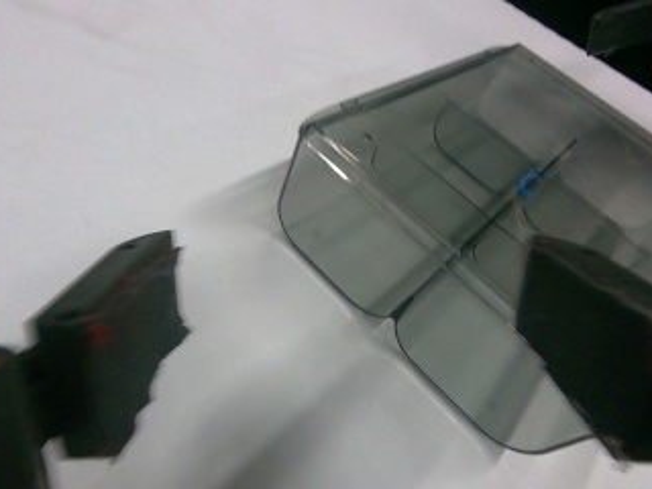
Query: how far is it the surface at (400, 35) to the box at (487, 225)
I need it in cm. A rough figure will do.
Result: 19 centimetres
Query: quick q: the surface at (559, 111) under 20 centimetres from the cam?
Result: Nope
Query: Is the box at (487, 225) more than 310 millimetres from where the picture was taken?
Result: Nope
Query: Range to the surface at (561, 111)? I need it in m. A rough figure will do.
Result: 0.25 metres
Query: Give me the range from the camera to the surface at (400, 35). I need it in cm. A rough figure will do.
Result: 33 centimetres
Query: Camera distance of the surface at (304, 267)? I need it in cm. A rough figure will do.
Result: 17 centimetres
